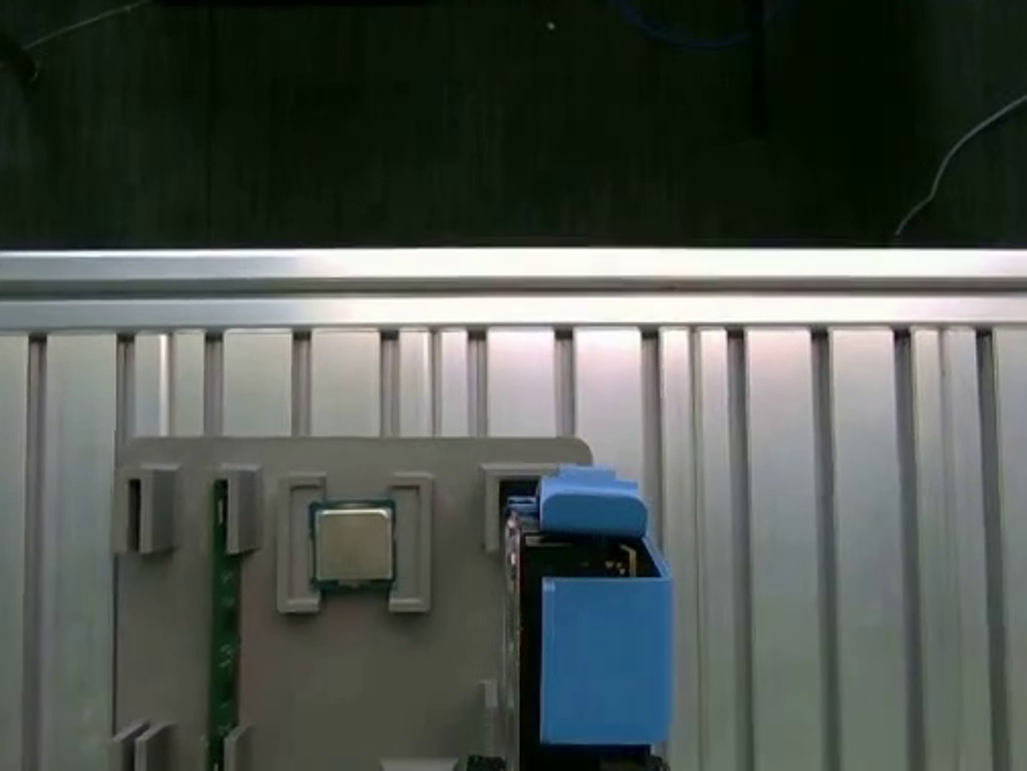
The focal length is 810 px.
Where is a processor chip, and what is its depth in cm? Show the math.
Pixel: (355, 545)
Edges: (352, 501), (354, 587)
Apparent span = √((354 - 352)² + (587 - 501)²) = 86 px
True span ≈ 3.6 cm
Depth = focal length · true span / apparent span = 810 · 3.6 / 86 = 33.9 cm
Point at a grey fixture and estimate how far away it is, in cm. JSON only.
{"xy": [424, 718], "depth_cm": 35.0}
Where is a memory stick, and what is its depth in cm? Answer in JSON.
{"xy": [225, 614], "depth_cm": 33.4}
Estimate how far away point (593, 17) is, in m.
1.207
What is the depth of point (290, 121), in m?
1.189
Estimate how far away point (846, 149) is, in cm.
121.4
